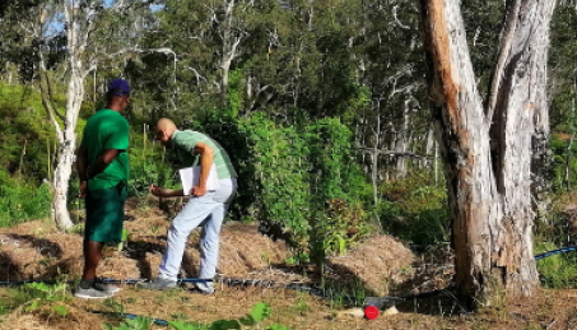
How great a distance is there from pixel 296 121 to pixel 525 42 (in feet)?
23.4

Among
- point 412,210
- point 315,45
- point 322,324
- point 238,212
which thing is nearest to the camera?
point 322,324

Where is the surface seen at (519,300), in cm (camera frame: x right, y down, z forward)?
(183, 109, 627)

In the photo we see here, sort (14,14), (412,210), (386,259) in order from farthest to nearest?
1. (14,14)
2. (412,210)
3. (386,259)

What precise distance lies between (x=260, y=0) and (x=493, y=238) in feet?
95.0

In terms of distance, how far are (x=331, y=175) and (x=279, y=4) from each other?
2327cm

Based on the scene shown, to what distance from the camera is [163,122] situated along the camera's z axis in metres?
6.82

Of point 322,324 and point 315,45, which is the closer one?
point 322,324

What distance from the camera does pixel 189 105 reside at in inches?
1170

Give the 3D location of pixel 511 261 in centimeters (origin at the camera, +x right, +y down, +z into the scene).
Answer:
(178, 79, 634)

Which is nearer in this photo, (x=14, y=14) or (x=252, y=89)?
(x=14, y=14)

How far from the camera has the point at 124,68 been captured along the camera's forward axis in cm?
2909

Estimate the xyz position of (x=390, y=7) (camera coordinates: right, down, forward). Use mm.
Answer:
(3907, -6140, 30900)

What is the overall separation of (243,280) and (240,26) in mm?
26622

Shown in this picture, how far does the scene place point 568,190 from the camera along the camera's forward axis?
1385 centimetres

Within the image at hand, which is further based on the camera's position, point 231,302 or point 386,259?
point 386,259

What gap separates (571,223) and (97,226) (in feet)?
22.5

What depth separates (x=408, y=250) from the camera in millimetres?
11544

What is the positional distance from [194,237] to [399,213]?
678 cm

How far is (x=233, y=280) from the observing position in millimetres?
7515

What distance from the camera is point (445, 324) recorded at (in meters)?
6.12

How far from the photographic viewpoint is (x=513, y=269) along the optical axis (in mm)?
6335

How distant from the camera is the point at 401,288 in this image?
8.55m
